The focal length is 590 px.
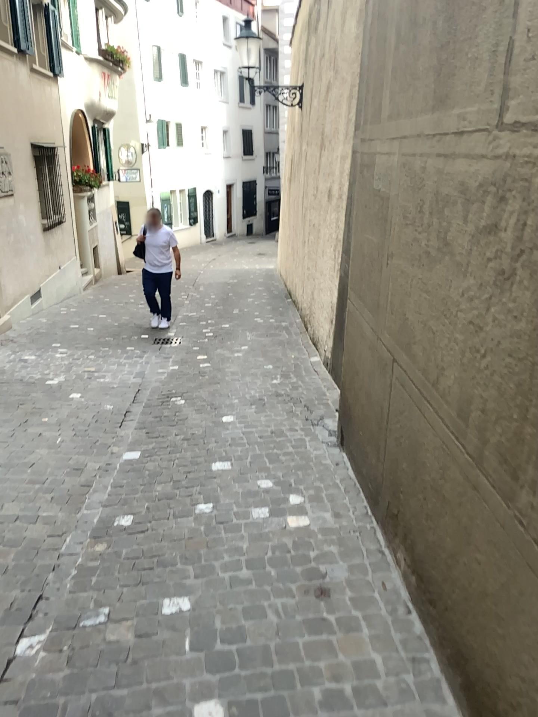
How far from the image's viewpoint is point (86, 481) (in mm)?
3365

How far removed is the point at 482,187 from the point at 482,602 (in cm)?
114

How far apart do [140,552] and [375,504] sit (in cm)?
115

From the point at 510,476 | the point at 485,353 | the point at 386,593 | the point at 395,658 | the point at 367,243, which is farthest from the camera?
the point at 367,243

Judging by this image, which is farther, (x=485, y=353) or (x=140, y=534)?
(x=140, y=534)

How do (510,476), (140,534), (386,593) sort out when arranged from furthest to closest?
(140,534)
(386,593)
(510,476)

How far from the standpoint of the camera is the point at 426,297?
2.15 metres

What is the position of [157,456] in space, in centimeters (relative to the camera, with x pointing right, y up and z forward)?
(-69, -66, 370)

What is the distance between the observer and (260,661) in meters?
1.99

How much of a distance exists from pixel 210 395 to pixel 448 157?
130 inches

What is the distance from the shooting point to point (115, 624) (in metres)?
2.20

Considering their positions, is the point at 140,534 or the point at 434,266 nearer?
the point at 434,266

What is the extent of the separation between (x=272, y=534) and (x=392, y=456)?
0.67m

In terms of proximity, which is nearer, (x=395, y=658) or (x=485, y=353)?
(x=485, y=353)

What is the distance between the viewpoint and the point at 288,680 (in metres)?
1.91

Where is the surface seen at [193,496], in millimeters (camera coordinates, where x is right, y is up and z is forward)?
(-399, -777, 3184)

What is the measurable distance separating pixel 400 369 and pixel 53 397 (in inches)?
131

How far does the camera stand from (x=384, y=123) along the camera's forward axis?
110 inches

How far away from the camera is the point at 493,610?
1.55m

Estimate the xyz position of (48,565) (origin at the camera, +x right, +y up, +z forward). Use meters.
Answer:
(-0.95, -0.93, 2.57)

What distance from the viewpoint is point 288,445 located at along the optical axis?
380 cm

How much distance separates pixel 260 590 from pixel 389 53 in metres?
2.42

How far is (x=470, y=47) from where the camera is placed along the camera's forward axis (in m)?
1.73
